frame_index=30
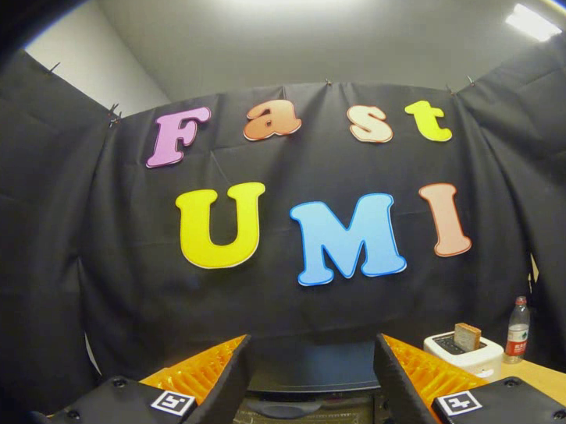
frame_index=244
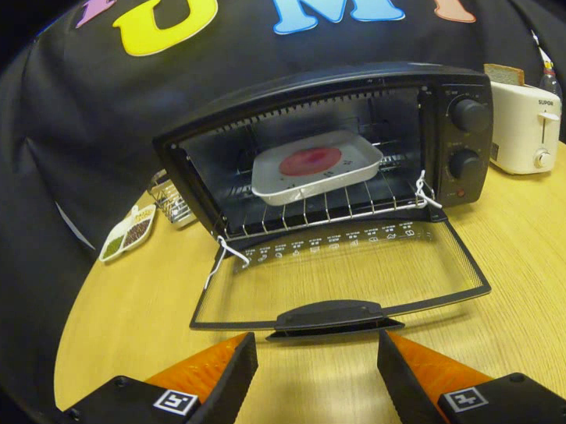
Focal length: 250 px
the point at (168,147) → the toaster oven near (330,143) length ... 20.7 cm
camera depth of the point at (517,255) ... 17.3 cm
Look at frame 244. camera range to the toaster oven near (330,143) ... 32.2 cm
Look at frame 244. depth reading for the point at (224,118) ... 19.4 cm
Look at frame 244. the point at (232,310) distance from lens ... 23.4 cm
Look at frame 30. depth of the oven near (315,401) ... 26.4 cm
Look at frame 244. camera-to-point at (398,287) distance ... 20.1 cm
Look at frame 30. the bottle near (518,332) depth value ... 32.9 cm
